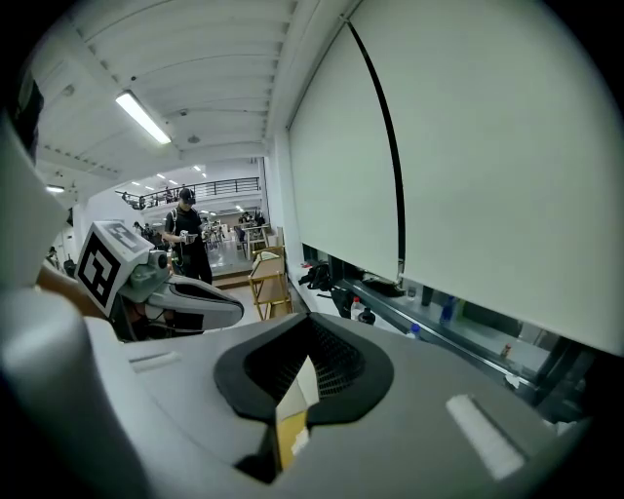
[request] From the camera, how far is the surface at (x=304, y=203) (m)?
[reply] 1.781 m.
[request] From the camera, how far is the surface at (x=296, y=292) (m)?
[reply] 2.203 m.
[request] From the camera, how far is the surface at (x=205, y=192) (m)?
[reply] 5.711 m.
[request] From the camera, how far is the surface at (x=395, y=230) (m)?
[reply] 0.634 m.
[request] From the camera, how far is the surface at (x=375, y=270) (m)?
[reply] 0.801 m.
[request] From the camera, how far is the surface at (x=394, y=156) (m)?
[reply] 0.549 m.
